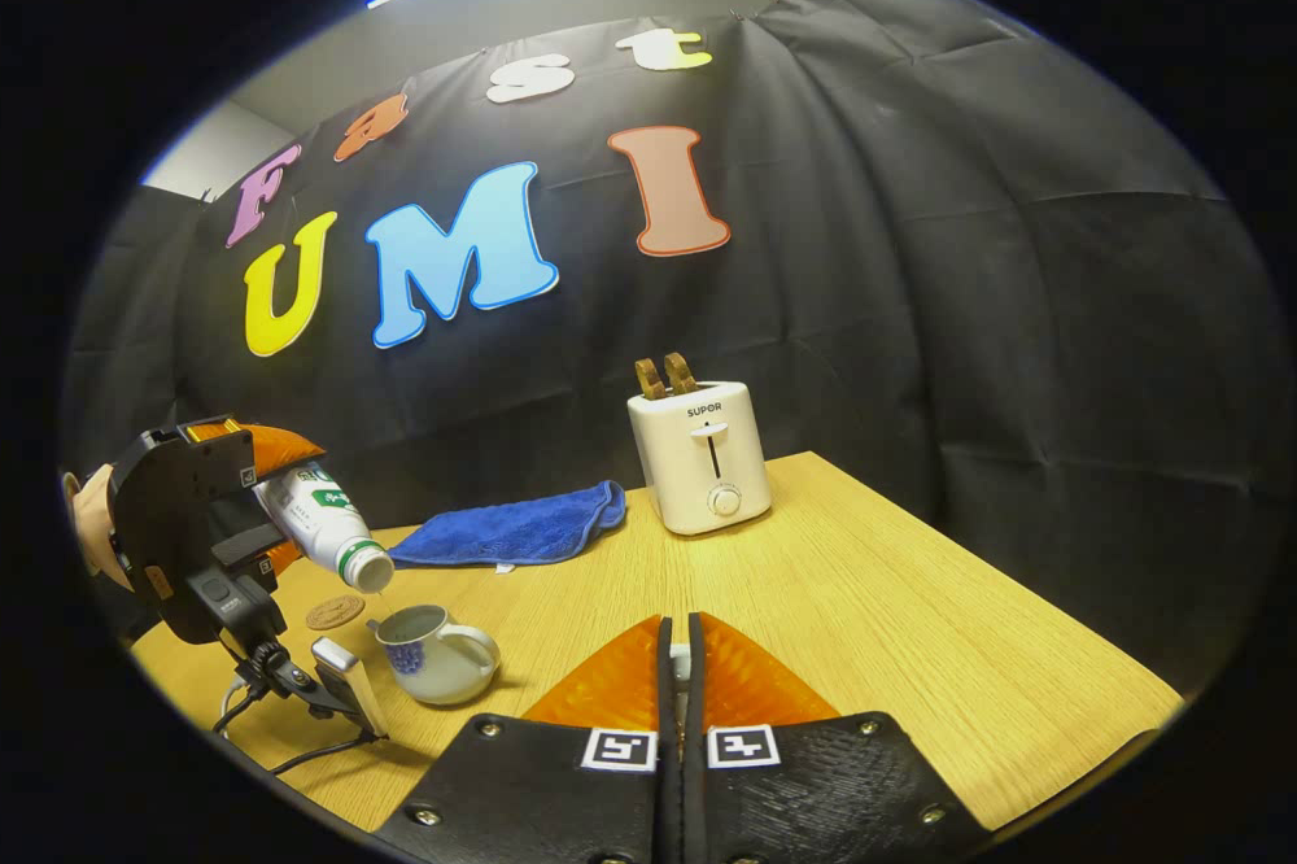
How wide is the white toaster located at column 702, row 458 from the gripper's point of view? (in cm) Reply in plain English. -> 12.4 centimetres or so.
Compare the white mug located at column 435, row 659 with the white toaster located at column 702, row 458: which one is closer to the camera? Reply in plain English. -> the white mug
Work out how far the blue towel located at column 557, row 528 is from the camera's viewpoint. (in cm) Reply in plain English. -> I'd estimate 46.6 centimetres.
